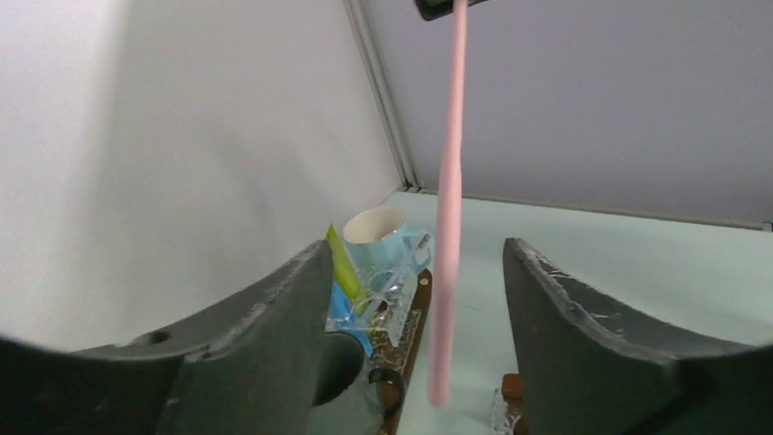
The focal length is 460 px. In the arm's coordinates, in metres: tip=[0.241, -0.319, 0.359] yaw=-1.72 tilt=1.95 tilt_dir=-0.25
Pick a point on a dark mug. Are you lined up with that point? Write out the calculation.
Dark mug: pixel (349, 413)
Spot straight below the gripper: below the image
Error right in the image ≈ -0.140 m
Error up in the image ≈ 0.150 m
Image right, in the arm's axes = (cos(yaw), sin(yaw)) = (cos(-1.72), sin(-1.72)) = (-0.149, -0.989)
Image up, in the arm's axes = (-sin(yaw), cos(yaw)) = (0.989, -0.149)
Move = error right × image right + error up × image up = -0.140 × (-0.149, -0.989) + 0.150 × (0.989, -0.149) = (0.169, 0.116) m
Goal = tip + move = (0.241, -0.319) + (0.169, 0.116) = (0.410, -0.203) m
Length of the move = √(0.169² + 0.116²) = 0.205 m
Lined up (within 0.02 m)? 0.205 ≥ 0.02, so no
